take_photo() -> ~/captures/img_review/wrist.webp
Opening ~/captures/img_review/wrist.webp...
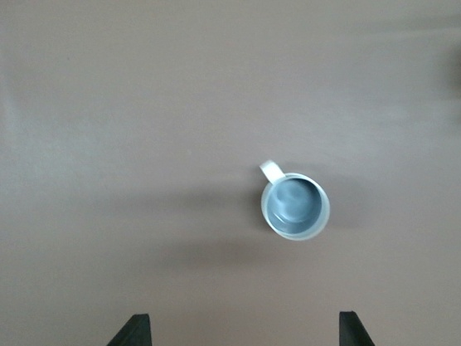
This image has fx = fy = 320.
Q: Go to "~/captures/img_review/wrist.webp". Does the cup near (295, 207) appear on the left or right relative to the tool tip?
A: Right
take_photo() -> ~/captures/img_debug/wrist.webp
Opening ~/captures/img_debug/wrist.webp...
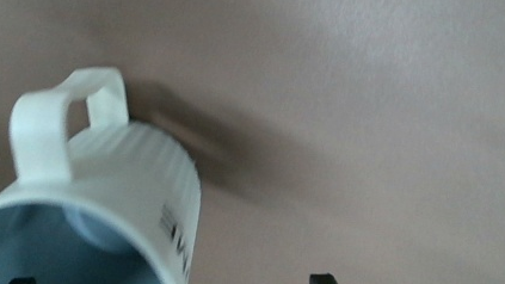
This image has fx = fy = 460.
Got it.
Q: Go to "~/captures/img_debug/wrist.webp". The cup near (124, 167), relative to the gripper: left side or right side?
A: Left
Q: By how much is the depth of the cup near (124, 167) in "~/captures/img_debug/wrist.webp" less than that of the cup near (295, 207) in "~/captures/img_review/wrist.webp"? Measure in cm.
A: 32.5 cm
